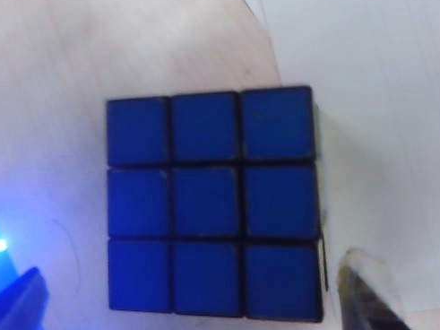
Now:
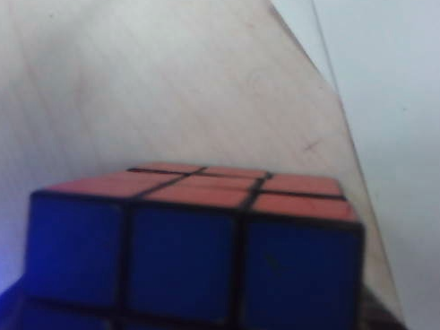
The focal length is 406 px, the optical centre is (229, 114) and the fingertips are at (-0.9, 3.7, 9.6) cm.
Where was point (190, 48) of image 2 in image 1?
[166, 1]
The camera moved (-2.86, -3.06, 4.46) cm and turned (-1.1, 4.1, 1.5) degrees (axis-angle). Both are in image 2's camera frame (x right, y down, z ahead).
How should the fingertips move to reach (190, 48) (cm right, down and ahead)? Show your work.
Match in image 1: (166, 1)
Lens distortion: small
Corrected for the turn = (166, 1) rotated by (1.1, -4.1, -1.5) degrees = (132, -7)
Parallax in x = 132 - 190 = -58 px
Pixels from centre = 132 - 229 = -97 px
Depth = (focal length × move right - pixels from centre × move ahead) / parallax = (406 × (-2.86) - (-97) × 4.46) / (-58) = (-1161.16 - (-432.62)) / (-58) = -728.54 / (-58) = 12.6 cm
Right of the camera = (x - centre x) × depth / focal length = (190 - 229) × 12.6 / 406 = -1.2 cm
Down from the camera = (y - centre y) × depth / focal length = (48 - 114) × 12.6 / 406 = -2.0 cm
From the fingertips = (right, down, depth) - fingertips = (-1.2, -2.0, 12.6) - (-0.9, 3.7, 9.6) = (-0.3, -5.7, 3.0) cm
Between the fingers? no
